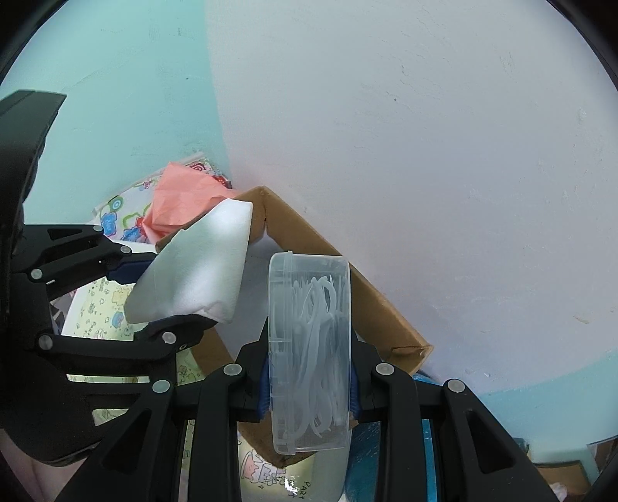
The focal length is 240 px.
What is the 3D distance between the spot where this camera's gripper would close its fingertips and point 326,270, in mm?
45

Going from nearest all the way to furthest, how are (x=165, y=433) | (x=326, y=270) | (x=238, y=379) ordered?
1. (x=165, y=433)
2. (x=238, y=379)
3. (x=326, y=270)

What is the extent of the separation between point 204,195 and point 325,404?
34.5cm

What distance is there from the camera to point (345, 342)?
89 millimetres

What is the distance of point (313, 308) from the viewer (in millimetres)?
93

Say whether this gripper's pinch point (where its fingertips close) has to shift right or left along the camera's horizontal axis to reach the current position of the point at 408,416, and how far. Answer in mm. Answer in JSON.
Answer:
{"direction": "right", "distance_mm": 28}

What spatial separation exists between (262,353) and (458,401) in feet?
0.242

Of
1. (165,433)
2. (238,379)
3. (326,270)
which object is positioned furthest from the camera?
(326,270)

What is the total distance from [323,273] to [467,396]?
0.074m

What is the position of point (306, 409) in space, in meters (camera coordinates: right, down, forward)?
(0.000, 0.058, 0.080)

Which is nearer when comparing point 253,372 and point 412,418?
point 412,418

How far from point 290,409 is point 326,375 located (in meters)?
0.020

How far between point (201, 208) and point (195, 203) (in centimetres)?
1.6

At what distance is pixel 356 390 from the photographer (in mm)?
73

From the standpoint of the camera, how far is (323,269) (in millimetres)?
99

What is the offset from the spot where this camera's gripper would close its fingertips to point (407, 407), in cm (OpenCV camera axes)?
(2.9, 0.7, -7.3)

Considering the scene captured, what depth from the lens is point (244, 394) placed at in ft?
0.224

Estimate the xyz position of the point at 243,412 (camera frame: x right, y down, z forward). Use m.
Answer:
(-0.020, 0.049, 0.064)

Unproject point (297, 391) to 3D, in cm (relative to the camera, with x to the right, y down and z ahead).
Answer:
(-0.3, 5.0, 8.2)

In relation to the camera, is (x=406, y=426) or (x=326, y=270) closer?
(x=406, y=426)

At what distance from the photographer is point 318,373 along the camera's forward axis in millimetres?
84

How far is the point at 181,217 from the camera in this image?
32.4 centimetres

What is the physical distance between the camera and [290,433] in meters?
0.078

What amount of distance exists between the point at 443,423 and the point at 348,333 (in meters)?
0.052

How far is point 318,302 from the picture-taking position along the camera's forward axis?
94mm
